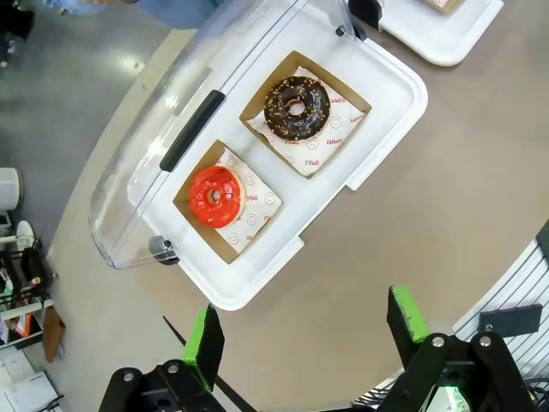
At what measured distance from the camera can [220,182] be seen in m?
0.45

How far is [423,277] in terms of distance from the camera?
1.312 feet

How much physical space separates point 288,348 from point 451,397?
348 mm

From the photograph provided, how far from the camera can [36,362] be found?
2.34m

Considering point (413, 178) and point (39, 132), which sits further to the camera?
point (39, 132)

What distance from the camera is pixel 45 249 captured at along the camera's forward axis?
2080 mm

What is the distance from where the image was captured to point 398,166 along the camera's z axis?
1.319ft

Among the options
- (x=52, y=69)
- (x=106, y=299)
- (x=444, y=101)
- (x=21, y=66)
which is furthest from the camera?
(x=21, y=66)

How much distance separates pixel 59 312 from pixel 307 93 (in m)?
2.59

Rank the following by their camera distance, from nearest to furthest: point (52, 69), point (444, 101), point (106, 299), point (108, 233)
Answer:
point (108, 233) < point (444, 101) < point (106, 299) < point (52, 69)

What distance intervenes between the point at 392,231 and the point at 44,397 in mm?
3457

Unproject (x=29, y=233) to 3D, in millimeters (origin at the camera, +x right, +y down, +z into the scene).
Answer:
(-2132, 209, 2127)

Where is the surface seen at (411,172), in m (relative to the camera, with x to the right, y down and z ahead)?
(0.189, -0.051, 0.397)

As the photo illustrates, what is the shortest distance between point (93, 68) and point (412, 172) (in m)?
2.21

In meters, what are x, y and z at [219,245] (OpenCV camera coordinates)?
(-0.084, 0.056, 0.476)

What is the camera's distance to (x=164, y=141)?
288 millimetres

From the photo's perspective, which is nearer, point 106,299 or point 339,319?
point 339,319

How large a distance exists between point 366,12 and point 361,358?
0.51m

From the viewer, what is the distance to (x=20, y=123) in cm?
220.5

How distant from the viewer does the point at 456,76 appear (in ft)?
1.19

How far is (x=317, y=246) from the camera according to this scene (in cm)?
44.8

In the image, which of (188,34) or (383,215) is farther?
(188,34)

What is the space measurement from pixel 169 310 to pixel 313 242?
1.020ft
